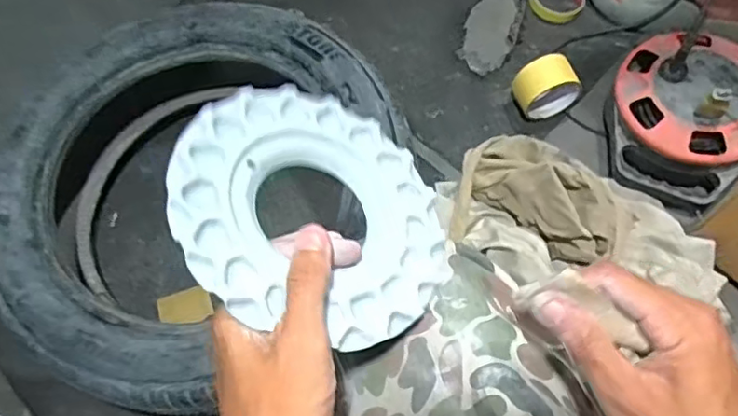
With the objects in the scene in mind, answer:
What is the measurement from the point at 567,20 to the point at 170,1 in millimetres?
652

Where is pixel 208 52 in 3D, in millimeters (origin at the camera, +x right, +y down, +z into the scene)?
(-212, -204, 793)

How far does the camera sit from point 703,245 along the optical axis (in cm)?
71.9

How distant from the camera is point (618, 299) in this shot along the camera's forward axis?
1.000 feet

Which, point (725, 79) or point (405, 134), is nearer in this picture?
point (405, 134)

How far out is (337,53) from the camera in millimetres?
742

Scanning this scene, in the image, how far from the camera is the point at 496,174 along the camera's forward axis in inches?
29.60

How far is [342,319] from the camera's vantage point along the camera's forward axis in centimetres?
31.9

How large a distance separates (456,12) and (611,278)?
76.9 cm

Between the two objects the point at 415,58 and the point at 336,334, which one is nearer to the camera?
the point at 336,334

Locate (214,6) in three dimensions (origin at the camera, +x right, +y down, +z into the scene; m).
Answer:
(-0.202, -0.263, 0.790)

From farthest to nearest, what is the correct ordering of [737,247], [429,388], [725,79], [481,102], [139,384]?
1. [481,102]
2. [725,79]
3. [737,247]
4. [139,384]
5. [429,388]

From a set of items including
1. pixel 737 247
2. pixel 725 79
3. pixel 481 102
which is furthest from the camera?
pixel 481 102

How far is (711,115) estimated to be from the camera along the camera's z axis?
755 millimetres

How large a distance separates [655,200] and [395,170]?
1.770 ft

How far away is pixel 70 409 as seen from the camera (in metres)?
0.76

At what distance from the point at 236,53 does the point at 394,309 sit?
547 millimetres

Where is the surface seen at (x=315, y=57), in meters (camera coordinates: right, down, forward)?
(-0.066, -0.187, 0.747)

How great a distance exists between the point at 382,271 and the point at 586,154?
2.042ft

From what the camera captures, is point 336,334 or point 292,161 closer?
point 336,334

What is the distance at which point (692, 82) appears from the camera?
2.566 feet

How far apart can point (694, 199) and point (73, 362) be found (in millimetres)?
757

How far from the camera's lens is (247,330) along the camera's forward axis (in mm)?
296
